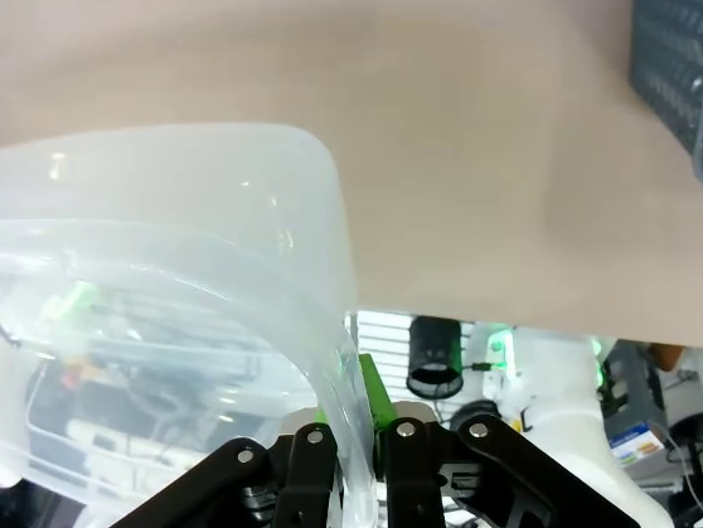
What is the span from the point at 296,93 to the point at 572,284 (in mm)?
307

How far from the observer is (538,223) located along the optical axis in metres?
0.38

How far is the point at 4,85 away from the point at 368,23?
0.36 m

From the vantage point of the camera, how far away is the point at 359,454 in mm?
113

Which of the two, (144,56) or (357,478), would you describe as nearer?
(357,478)

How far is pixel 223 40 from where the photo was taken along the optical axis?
30.9cm

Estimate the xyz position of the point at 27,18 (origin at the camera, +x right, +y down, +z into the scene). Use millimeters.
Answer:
(-290, -227, 294)

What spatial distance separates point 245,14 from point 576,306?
403 mm

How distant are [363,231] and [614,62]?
0.26 metres

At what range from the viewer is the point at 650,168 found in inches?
12.69

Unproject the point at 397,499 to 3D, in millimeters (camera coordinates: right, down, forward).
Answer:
(10, 47, 83)

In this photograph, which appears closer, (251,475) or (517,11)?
(251,475)

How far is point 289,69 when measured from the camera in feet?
1.05

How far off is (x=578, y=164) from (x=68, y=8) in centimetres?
44.6

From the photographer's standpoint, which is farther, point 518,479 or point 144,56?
point 144,56

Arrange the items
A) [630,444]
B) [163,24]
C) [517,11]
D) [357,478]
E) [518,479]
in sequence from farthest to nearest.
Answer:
1. [630,444]
2. [163,24]
3. [517,11]
4. [357,478]
5. [518,479]

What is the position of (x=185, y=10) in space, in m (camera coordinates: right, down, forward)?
(-0.124, -0.194, 0.294)

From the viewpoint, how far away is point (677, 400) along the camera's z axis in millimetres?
1879

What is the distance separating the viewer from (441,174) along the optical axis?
36.0 cm

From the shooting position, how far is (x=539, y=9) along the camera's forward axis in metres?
0.27

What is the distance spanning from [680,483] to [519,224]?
3076 millimetres

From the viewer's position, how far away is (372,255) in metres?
0.42

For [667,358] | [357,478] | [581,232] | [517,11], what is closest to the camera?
[357,478]
